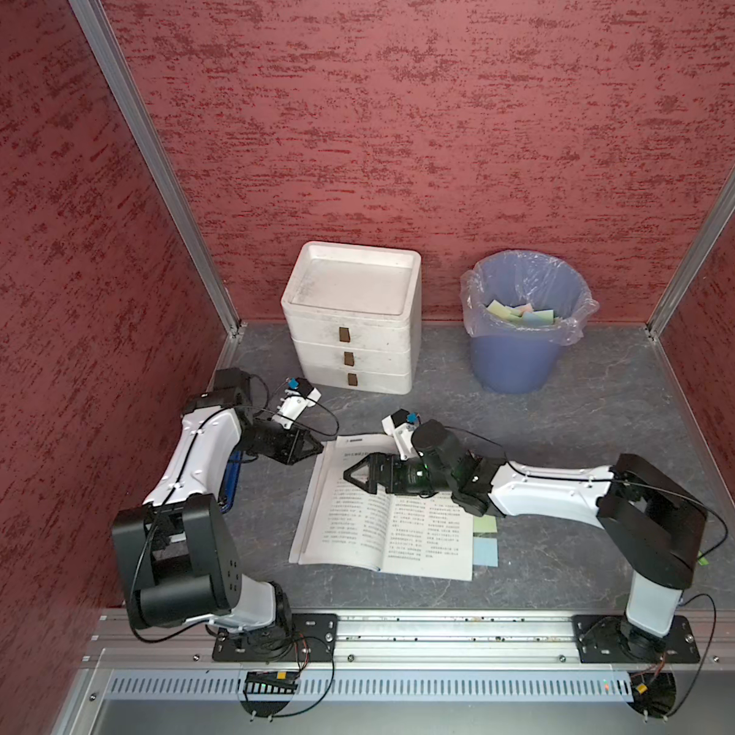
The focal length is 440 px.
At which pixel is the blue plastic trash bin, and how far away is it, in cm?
(520, 328), 84.6 cm
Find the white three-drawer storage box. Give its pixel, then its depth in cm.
(354, 322), 90.7 cm
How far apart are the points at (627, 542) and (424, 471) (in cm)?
32.7
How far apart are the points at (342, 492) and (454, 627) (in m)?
0.31
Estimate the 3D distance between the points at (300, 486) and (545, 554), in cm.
50.9
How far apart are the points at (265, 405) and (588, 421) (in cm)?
71.7
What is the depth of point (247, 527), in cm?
87.1
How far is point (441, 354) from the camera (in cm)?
116.6
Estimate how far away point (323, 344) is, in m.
0.97
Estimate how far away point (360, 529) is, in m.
0.82
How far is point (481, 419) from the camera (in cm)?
104.2
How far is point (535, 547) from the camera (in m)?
0.85
